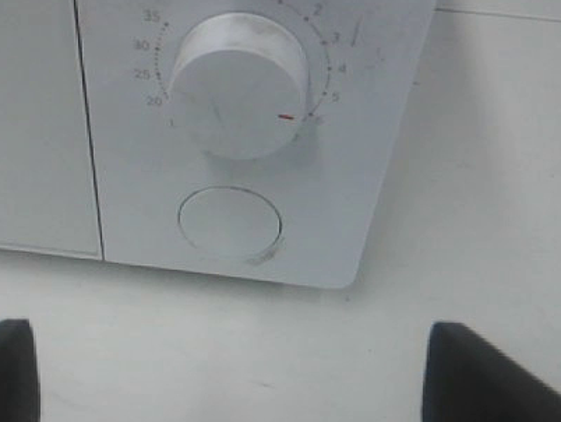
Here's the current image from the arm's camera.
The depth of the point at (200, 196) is 23.1 centimeters.
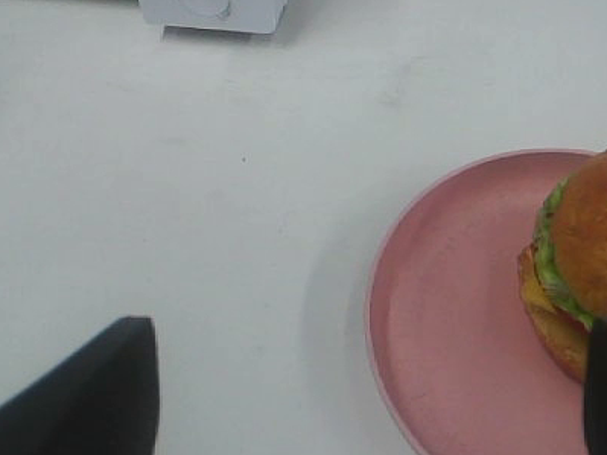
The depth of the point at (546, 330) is 35.7 centimeters.
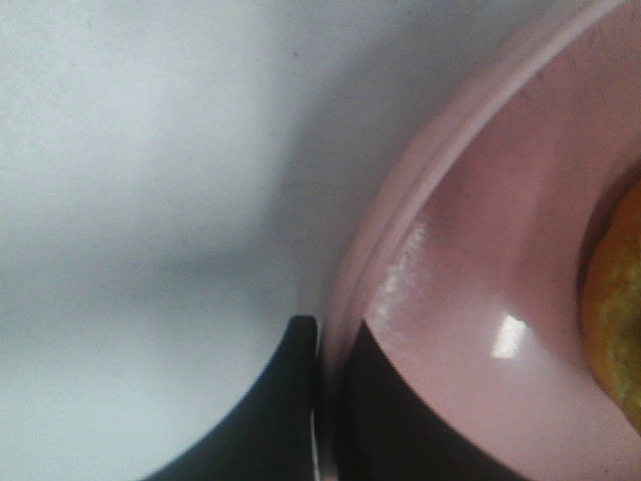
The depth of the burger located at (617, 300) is 11.9 centimeters.
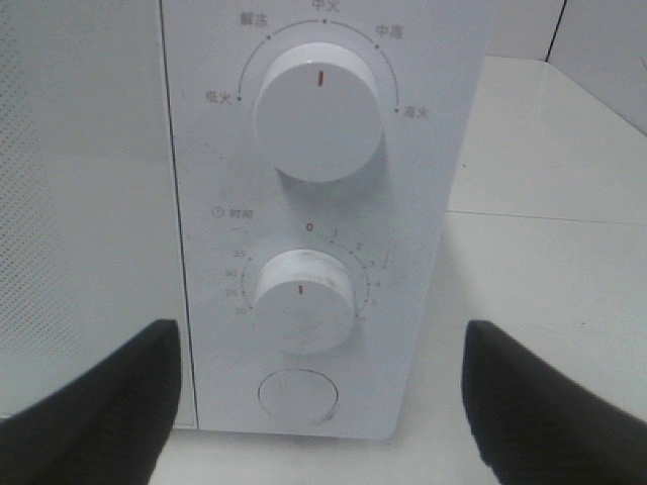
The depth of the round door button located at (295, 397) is 22.9 centimeters.
